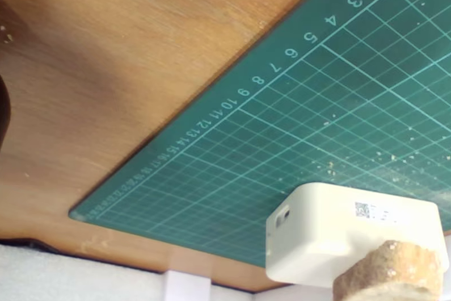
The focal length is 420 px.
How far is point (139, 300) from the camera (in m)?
0.59
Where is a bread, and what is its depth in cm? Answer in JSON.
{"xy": [390, 281], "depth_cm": 30.6}
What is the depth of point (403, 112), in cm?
26.8
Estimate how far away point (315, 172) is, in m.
0.34
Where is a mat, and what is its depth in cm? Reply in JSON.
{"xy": [291, 109], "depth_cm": 26.9}
